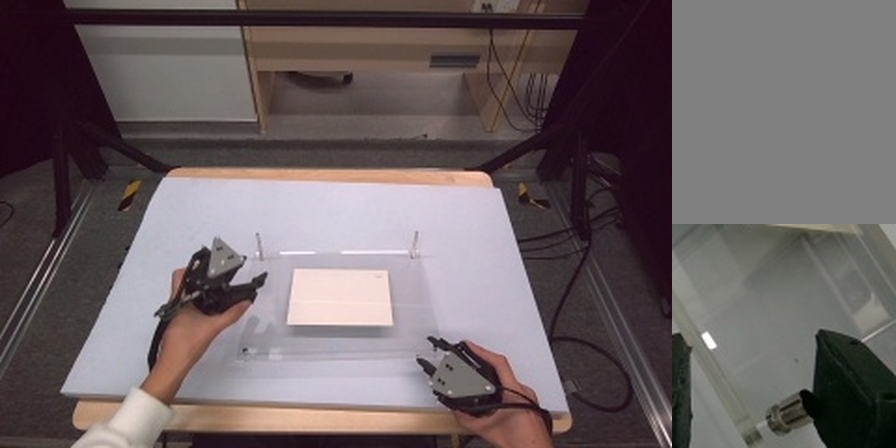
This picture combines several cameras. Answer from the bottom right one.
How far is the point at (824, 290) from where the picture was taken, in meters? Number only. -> 0.227
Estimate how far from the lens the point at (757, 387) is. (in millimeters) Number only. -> 169
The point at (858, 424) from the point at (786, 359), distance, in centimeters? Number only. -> 10.7
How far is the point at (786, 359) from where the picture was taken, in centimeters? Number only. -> 18.6
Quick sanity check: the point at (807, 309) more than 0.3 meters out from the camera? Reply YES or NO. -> NO
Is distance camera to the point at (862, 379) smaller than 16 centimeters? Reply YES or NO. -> YES
